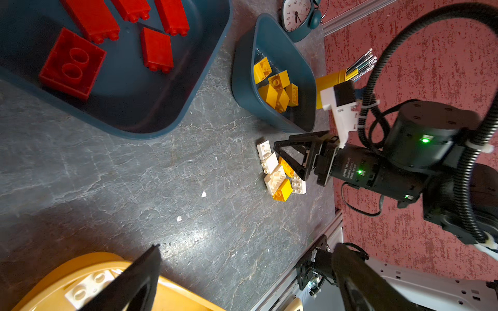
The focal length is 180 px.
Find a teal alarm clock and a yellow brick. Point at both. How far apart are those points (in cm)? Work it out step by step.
Teal alarm clock: at (301, 15), depth ≈ 42.5 cm
Yellow brick: at (284, 191), depth ≈ 39.1 cm
Offset across the image ≈ 39.7 cm
Depth offset = 42.5 - 39.1 = 3.4 cm
Straight-line distance = sqrt(offset across the image^2 + depth offset^2) = sqrt(39.7^2 + 3.4^2) = 39.8 cm
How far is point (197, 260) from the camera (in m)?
0.27
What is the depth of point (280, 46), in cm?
37.3
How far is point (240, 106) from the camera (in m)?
0.34
